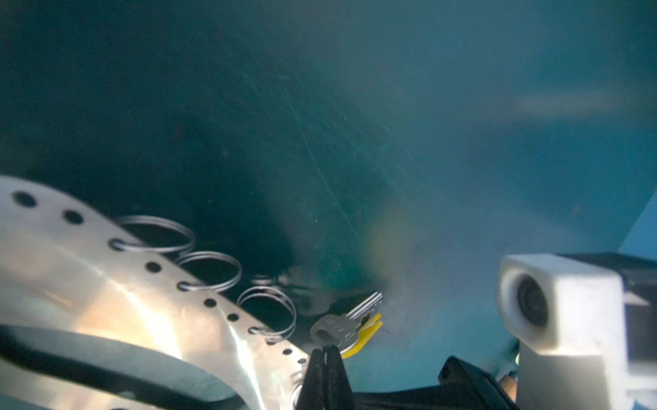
Q1. What depth does the camera see the point at (x=344, y=217) at (millimeters)?
A1. 119 millimetres

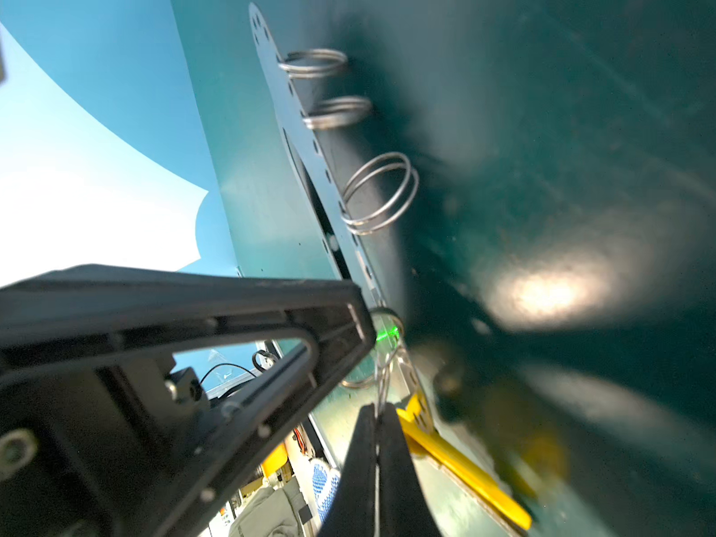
Q2. What depth does the camera see the point at (x=690, y=219) at (millimeters)?
A2. 39 millimetres

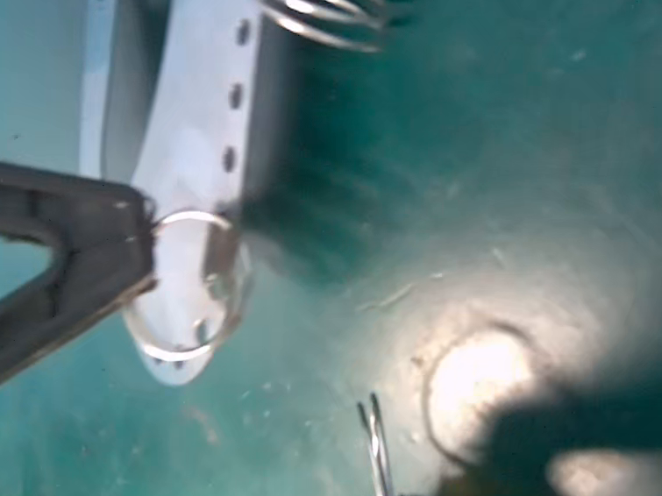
Q3. What depth does the camera see the point at (x=167, y=153) at (millimeters)?
A3. 128 millimetres

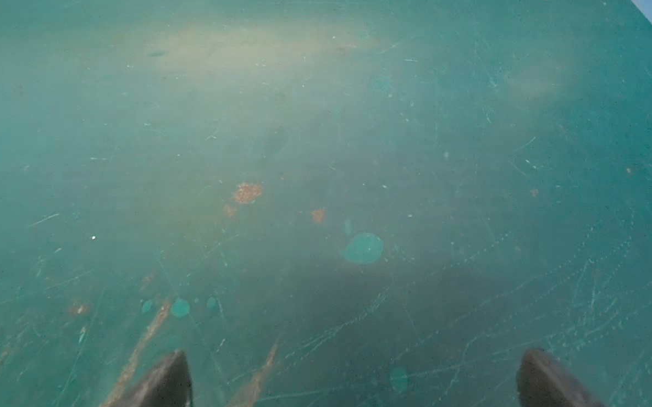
Q4. What depth does the camera see the point at (x=651, y=190) at (millimeters)?
A4. 184 millimetres

